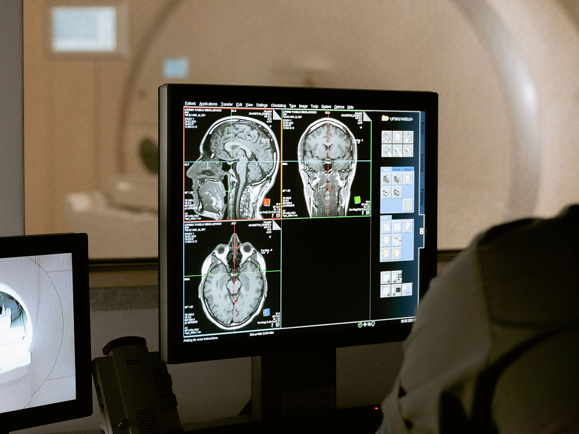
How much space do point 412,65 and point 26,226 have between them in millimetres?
954

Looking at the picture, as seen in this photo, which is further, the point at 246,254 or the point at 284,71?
the point at 284,71

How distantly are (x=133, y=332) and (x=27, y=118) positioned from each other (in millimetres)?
503

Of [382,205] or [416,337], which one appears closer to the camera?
[416,337]

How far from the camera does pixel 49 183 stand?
1.50 meters

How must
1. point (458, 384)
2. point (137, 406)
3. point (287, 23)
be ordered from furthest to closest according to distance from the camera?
point (287, 23)
point (137, 406)
point (458, 384)

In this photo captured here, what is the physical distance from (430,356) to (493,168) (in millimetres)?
1242

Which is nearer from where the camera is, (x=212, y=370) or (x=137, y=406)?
(x=137, y=406)

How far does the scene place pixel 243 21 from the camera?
1.59 meters

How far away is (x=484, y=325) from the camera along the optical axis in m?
0.59

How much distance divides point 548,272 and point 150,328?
115 centimetres

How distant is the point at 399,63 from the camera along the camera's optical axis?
5.60 ft

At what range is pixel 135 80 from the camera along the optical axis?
1538 millimetres

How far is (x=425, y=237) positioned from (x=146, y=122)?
0.64 metres

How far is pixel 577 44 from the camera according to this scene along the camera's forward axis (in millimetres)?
1858

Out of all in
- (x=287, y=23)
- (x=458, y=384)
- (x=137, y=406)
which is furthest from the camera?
(x=287, y=23)

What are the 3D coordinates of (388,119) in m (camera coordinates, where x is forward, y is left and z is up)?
(1.39, -0.19, 0.19)

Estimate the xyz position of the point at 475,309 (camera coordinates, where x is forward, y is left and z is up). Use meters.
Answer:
(0.60, -0.16, -0.08)

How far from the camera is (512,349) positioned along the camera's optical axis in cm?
57

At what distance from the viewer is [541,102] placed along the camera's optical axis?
1827 millimetres

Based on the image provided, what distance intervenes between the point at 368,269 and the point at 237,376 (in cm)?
46

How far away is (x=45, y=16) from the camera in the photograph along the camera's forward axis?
1475 millimetres

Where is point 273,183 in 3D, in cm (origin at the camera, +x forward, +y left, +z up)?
(132, 3, 6)
